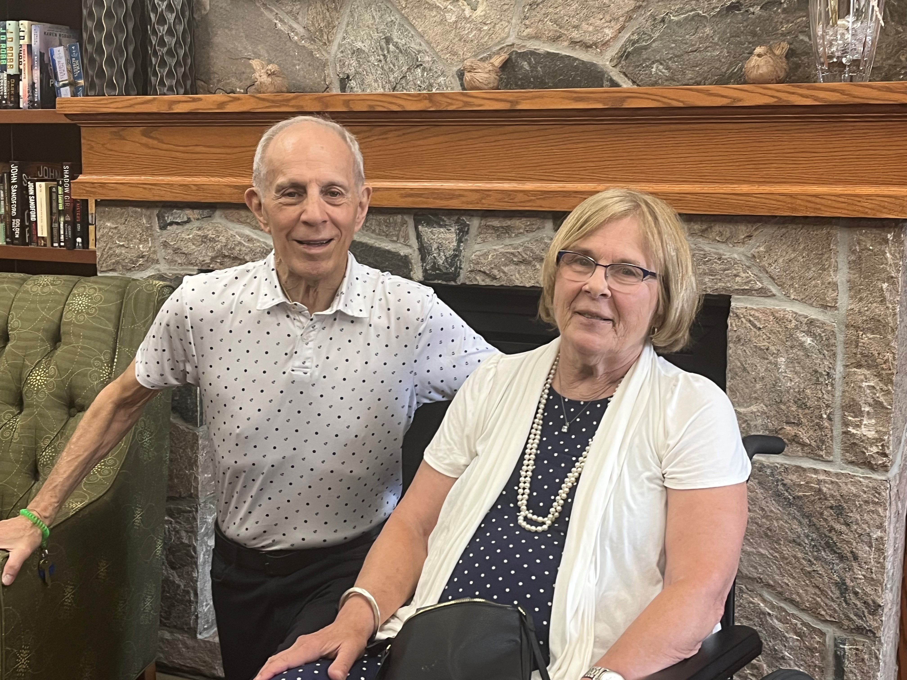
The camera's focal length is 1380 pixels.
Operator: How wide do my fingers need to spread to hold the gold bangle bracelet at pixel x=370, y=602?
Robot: Just about 0.06 meters.
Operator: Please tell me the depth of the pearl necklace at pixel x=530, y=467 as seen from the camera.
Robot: It's roughly 1.96 meters from the lens.
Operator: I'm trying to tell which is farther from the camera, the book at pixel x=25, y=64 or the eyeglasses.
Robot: Looks like the book.
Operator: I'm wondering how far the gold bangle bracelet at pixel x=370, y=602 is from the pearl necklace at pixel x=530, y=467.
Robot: Roughly 0.29 meters.
